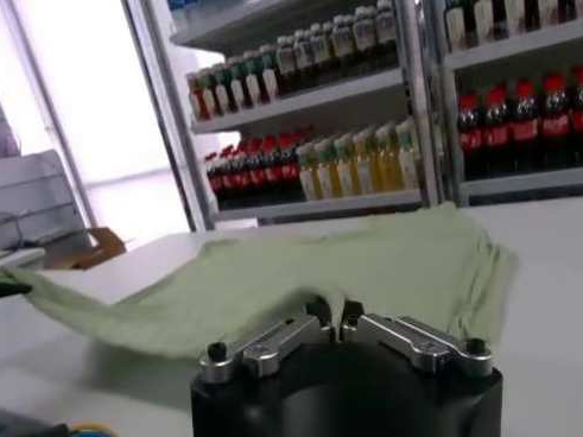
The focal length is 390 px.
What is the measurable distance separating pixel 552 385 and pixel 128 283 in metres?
0.718

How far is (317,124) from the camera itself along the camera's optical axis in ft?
5.369

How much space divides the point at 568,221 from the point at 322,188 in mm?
886

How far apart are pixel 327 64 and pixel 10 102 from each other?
302.6 centimetres

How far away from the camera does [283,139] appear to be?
1410mm

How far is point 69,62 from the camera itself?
2786mm

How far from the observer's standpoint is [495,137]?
1.038 metres

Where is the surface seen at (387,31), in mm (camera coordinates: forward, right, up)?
(1137, 283, 548)

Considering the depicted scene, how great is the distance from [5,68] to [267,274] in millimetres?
3482

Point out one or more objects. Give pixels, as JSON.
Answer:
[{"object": "shirt", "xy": [296, 279]}]

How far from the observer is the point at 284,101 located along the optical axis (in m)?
1.325

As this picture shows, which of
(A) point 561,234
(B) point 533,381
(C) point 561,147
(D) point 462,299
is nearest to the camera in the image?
(B) point 533,381

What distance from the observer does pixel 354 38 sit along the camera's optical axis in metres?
1.195

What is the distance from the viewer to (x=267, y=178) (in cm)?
145.9

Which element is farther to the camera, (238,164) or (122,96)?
(122,96)

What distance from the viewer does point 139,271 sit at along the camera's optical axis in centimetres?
84.9

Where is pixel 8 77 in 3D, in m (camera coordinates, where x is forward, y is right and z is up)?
(3.143, -2.117, 1.058)

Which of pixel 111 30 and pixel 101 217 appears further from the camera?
pixel 101 217
